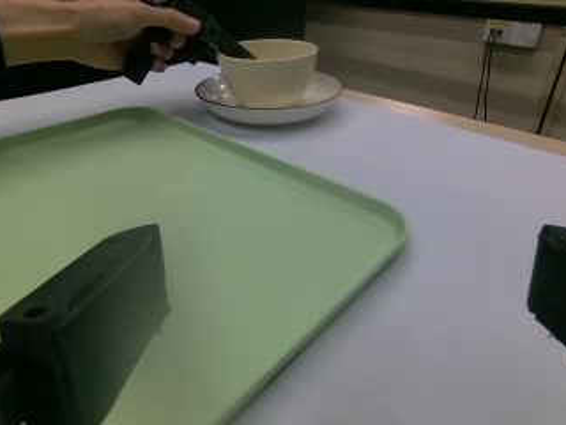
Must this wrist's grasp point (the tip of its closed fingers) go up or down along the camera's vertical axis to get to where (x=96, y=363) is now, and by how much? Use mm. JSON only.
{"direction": "down", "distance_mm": 18}

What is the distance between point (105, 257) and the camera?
72 millimetres

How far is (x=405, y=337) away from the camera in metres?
0.197

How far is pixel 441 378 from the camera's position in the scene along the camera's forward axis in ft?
0.581

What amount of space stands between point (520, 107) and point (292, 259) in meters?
1.456

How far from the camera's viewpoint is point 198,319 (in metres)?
0.211

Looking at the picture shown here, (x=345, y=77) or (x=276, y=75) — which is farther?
(x=345, y=77)

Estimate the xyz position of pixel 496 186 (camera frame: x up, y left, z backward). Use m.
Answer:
(0.022, -0.182, -0.315)

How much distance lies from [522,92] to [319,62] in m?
0.918

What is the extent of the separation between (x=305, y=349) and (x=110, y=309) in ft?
0.469

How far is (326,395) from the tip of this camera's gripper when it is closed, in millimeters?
99

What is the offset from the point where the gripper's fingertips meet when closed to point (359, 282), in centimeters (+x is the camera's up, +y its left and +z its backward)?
(-3.2, -2.5, -10.0)

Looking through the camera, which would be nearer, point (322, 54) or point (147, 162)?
point (147, 162)

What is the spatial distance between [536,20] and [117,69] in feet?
4.243

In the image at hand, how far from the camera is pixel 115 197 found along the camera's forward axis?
1.038 feet

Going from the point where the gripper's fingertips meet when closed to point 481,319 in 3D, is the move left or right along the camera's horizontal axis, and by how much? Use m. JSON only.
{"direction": "right", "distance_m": 0.092}

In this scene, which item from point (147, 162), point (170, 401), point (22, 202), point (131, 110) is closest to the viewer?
point (170, 401)

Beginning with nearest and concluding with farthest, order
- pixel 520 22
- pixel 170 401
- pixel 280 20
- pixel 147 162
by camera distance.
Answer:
pixel 170 401 → pixel 147 162 → pixel 520 22 → pixel 280 20

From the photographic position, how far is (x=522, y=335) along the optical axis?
193 mm

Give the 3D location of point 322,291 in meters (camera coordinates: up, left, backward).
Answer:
(-0.046, -0.024, -0.224)

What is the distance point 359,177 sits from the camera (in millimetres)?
337

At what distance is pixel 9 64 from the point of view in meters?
0.356

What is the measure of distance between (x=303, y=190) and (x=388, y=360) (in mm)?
160

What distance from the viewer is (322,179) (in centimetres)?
30.9

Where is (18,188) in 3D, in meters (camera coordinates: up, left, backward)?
(0.020, 0.218, -0.334)

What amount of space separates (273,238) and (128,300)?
19.4 centimetres
